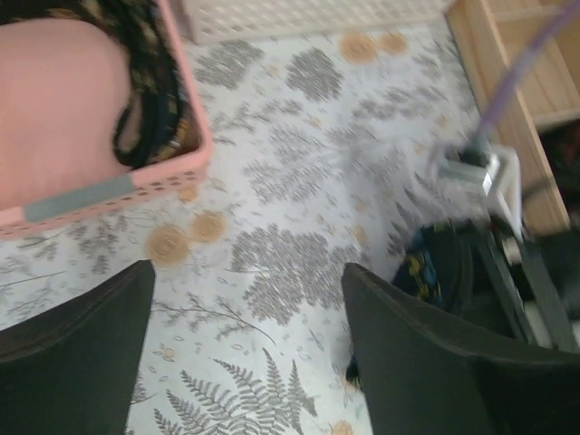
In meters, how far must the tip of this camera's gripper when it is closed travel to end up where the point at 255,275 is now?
0.206

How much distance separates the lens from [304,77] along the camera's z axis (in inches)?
16.04

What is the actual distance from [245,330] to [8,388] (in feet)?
0.950

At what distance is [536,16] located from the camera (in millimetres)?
418

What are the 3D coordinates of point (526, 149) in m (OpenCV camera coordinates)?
(0.213, -0.062, 0.372)

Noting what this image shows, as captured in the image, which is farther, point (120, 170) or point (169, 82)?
point (120, 170)

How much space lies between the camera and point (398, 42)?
43.3cm

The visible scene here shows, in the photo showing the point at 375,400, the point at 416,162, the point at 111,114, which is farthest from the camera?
the point at 416,162

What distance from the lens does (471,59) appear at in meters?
0.420

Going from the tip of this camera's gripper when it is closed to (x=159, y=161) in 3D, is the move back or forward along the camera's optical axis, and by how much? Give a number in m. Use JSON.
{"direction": "forward", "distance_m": 0.142}

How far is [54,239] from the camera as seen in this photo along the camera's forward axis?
0.334 m

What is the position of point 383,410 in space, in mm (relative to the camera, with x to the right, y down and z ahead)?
(26, 54, 110)

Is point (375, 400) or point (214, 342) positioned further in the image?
point (214, 342)

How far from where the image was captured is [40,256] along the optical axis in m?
0.328

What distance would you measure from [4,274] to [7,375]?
1.099 ft

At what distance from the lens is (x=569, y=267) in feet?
0.763

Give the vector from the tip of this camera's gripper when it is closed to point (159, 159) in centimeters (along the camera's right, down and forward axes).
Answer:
(-8.5, -6.5, 14.2)

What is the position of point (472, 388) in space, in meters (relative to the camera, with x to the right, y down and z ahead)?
(0.030, 0.028, 0.067)

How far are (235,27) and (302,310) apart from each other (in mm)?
281

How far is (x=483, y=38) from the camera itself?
398 millimetres

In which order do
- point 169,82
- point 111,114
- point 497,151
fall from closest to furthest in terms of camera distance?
point 497,151
point 169,82
point 111,114

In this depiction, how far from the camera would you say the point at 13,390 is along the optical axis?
0.059 metres

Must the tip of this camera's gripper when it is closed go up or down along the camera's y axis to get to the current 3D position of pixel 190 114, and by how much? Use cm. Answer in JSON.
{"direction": "up", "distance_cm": 10.1}

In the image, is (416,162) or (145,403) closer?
(145,403)

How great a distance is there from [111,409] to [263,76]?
359 mm

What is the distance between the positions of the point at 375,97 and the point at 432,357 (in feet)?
1.216

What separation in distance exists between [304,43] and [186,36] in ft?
0.411
